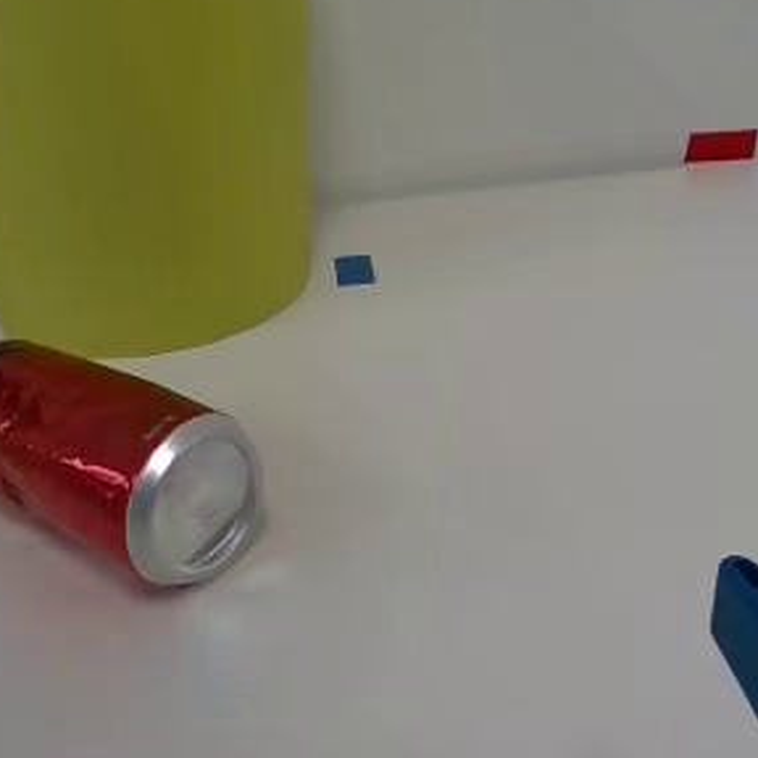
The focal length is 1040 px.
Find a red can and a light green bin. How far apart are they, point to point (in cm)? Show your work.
Red can: pixel (106, 461), depth ≈ 29.4 cm
Light green bin: pixel (90, 51), depth ≈ 39.1 cm
Offset in the image plane ≈ 14.3 cm
Depth offset = 39.1 - 29.4 = 9.7 cm
Total distance = sqrt(offset in the image plane^2 + depth offset^2) = sqrt(14.3^2 + 9.7^2) = 17.3 cm
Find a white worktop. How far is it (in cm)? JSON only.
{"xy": [496, 719], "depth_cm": 25.2}
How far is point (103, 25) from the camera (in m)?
0.39
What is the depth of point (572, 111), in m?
0.62
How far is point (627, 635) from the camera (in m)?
0.28
